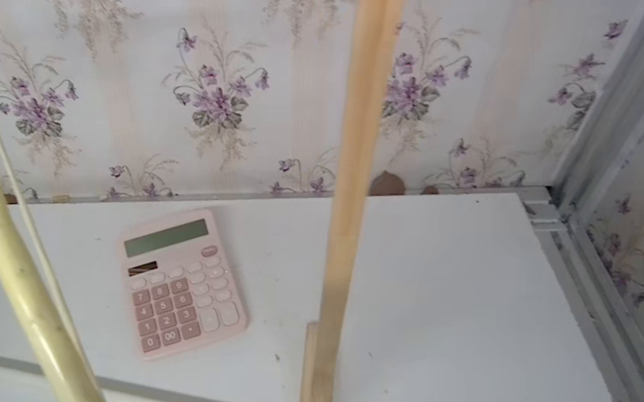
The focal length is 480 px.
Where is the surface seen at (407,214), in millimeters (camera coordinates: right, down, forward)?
(96, 17, 633)

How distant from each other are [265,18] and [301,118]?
125 mm

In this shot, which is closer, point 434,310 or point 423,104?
point 434,310

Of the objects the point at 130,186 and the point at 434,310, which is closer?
the point at 434,310

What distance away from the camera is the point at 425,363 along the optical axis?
0.500m

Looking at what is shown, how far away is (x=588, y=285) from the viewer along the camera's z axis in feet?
2.016

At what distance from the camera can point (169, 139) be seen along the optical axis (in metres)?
0.603

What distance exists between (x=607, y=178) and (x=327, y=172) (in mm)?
317

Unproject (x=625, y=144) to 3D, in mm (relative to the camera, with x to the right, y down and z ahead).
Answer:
(317, -55, 633)

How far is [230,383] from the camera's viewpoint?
0.462 meters

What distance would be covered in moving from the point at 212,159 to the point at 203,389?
11.31 inches

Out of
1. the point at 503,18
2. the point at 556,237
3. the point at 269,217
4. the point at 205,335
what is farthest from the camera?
the point at 556,237

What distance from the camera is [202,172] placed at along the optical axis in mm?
639

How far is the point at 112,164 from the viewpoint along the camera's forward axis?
615mm

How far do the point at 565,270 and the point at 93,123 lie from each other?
58.2 cm

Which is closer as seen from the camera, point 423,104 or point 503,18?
point 503,18

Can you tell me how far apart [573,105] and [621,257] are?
0.558ft

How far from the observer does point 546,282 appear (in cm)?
58.0

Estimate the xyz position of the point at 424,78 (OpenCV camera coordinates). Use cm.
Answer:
(10.5, -12.7, 59.5)

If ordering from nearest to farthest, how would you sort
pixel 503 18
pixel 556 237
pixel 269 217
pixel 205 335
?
pixel 205 335
pixel 503 18
pixel 269 217
pixel 556 237

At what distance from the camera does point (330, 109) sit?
606 millimetres

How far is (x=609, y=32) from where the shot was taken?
58.1 centimetres

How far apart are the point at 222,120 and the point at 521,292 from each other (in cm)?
37.4
